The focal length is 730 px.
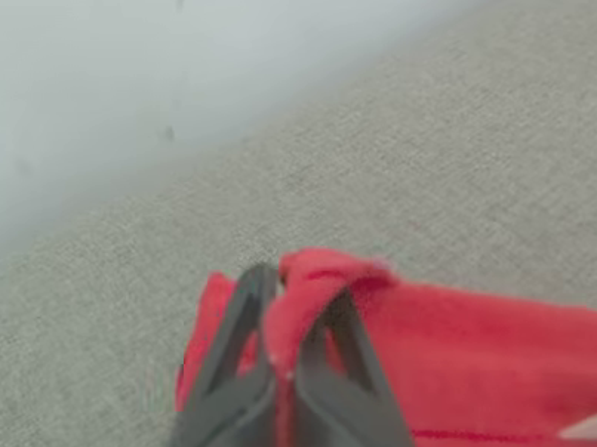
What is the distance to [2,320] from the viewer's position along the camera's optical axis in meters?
0.25

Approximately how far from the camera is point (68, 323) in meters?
0.24

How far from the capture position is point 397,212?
278 mm

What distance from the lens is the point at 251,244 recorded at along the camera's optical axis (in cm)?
26.7

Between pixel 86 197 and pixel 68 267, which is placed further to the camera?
pixel 86 197

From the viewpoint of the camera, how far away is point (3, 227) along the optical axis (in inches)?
16.58

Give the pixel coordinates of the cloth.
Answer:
[314,270]

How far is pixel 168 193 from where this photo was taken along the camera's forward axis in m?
0.30

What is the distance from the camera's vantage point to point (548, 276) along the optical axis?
0.25m

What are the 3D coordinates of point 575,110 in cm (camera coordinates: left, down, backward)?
(-12.3, -5.0, -32.1)

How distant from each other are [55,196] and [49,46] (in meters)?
0.09

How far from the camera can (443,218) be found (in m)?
0.27

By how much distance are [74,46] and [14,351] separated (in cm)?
21.2

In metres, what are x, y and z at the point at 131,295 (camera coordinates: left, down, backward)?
(0.058, 0.025, -0.252)

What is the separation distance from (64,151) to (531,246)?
278 mm

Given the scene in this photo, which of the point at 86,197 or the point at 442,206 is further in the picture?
the point at 86,197

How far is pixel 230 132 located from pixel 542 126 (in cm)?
23.4
